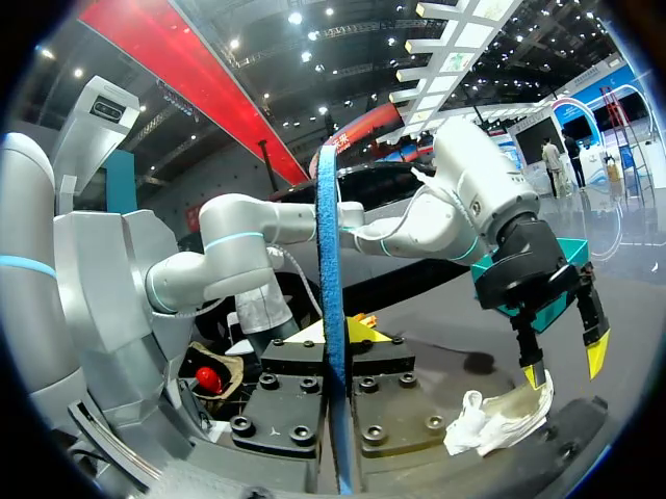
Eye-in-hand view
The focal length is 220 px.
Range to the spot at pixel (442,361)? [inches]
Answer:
18.6 inches
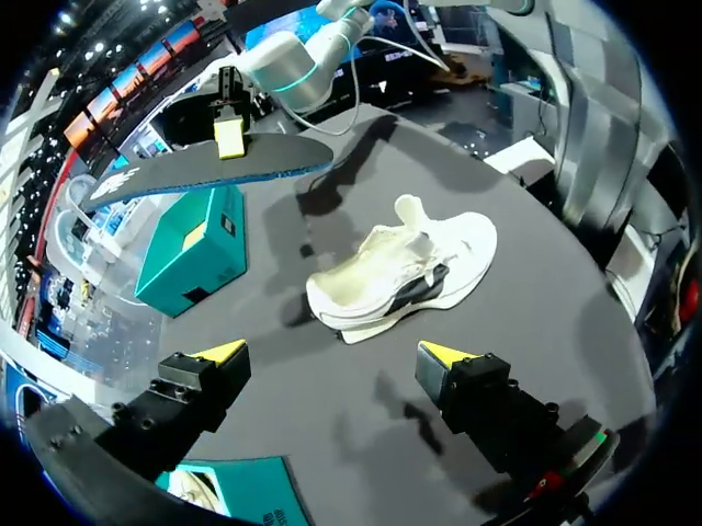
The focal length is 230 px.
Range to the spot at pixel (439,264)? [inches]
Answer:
10.7 inches
